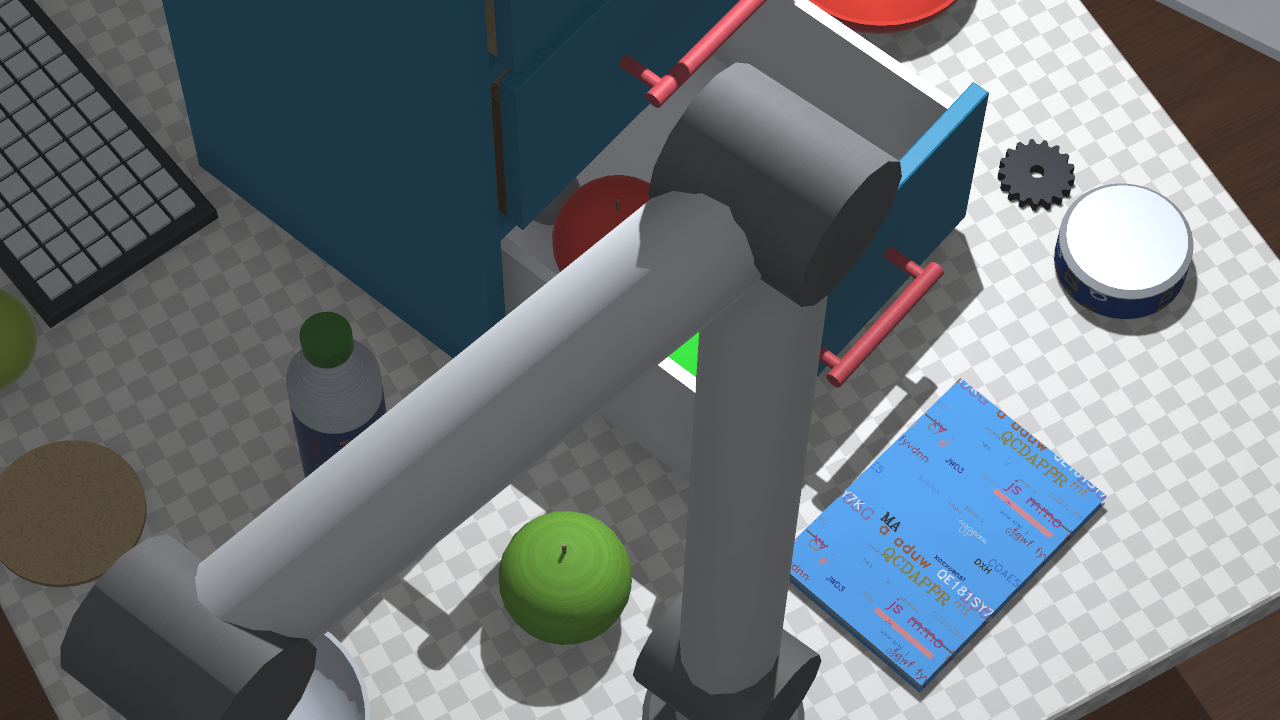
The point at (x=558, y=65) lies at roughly 1.7 m from the camera.
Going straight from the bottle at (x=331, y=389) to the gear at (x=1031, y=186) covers 0.5 m.
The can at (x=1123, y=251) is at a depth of 1.9 m.
